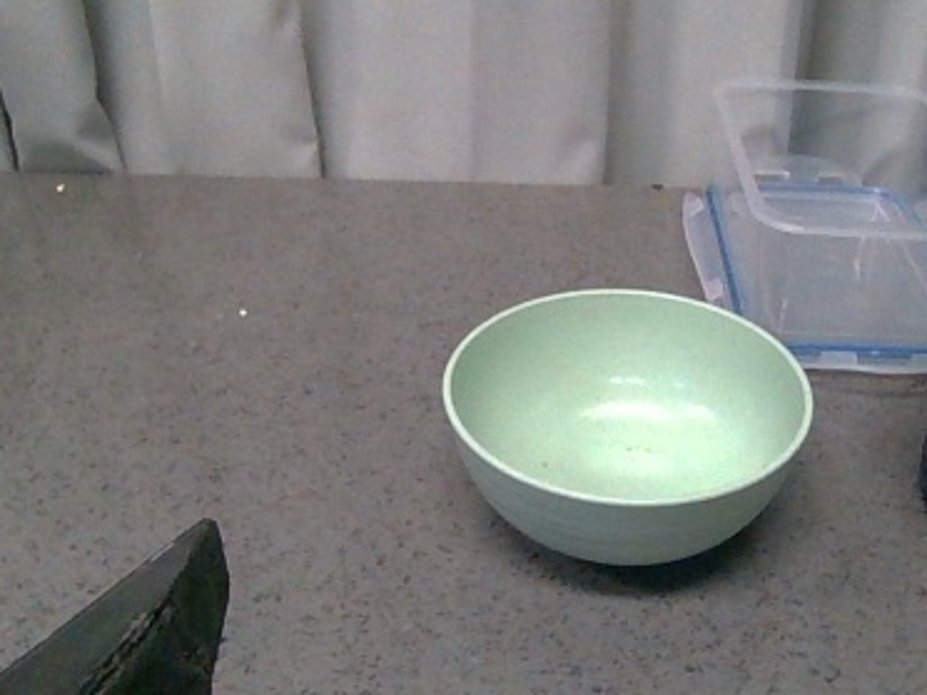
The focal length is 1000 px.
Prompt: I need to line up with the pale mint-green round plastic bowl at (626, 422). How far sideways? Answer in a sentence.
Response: Measured left/right from the fingertips, the pale mint-green round plastic bowl at (626, 422) sits 0.03 m right.

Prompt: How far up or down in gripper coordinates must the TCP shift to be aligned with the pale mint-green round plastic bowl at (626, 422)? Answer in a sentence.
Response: The up/down move of the end effector in its own frame that lines it up with the pale mint-green round plastic bowl at (626, 422) is 0.18 m down.

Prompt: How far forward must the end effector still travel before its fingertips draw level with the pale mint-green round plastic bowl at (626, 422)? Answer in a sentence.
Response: The axial distance from the jaws to the pale mint-green round plastic bowl at (626, 422) is 0.28 m.

